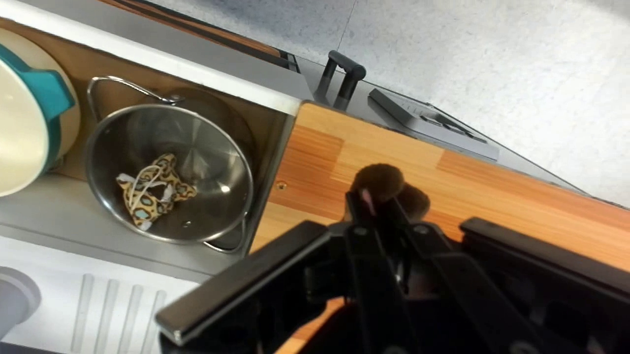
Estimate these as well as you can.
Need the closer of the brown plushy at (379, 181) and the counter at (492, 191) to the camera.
brown plushy

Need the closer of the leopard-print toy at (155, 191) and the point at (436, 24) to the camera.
leopard-print toy at (155, 191)

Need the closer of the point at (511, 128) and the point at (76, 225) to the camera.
point at (76, 225)

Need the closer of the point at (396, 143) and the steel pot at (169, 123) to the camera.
point at (396, 143)

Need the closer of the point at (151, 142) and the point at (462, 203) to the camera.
point at (462, 203)

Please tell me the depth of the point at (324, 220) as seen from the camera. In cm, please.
24.7

